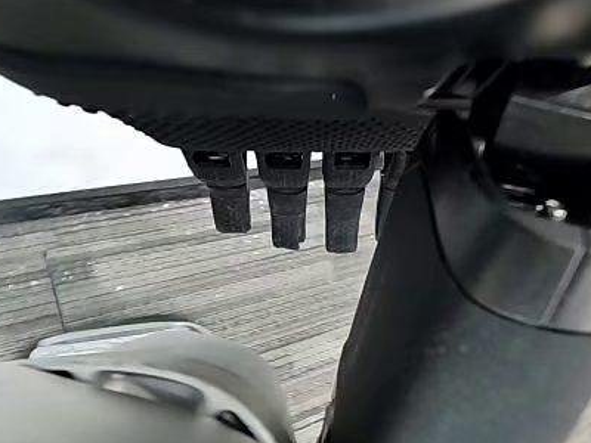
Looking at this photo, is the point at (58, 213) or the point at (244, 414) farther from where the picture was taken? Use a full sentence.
Between the point at (58, 213) and the point at (244, 414), the greater distance from the camera belongs to the point at (58, 213).
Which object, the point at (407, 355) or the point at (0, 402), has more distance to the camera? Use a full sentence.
Ranking the point at (407, 355) and the point at (0, 402) by depth, the farther comes out as the point at (0, 402).
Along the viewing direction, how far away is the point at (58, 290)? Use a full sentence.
The estimated depth of the point at (58, 290) from the camera is 0.495 meters.
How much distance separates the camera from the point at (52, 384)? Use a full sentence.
The distance from the camera to the point at (52, 384) is 0.120 meters.
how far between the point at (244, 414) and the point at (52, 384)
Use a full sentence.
Measured point to point, the point at (244, 414) and the point at (52, 384) are 0.049 meters apart.
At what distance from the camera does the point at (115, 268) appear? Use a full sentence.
Along the camera's viewing axis, the point at (115, 268) is 0.517 meters out.
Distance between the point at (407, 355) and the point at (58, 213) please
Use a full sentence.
The distance separating the point at (407, 355) and the point at (58, 213) is roughly 0.518 meters.
